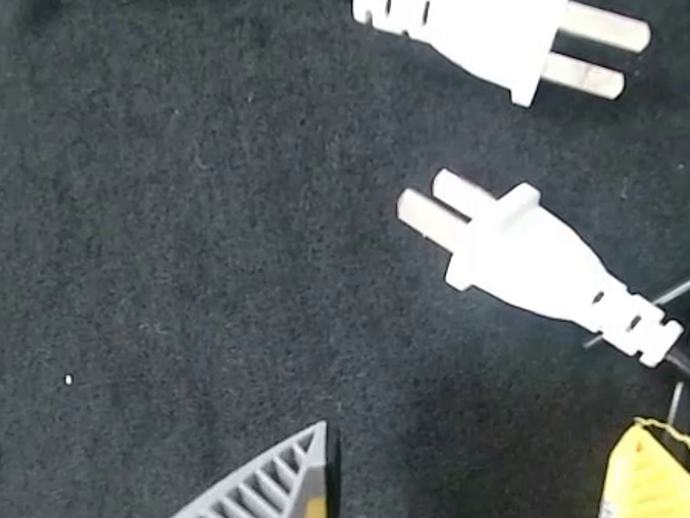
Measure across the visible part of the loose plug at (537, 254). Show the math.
Actual size ≈ 5.2 cm
Edges: (398, 199), (643, 297)
Size in the image = √((643 - 398)² + (297 - 199)²) = 264 px
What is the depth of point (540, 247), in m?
0.121
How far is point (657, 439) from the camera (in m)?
0.127
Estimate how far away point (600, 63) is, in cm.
13.8
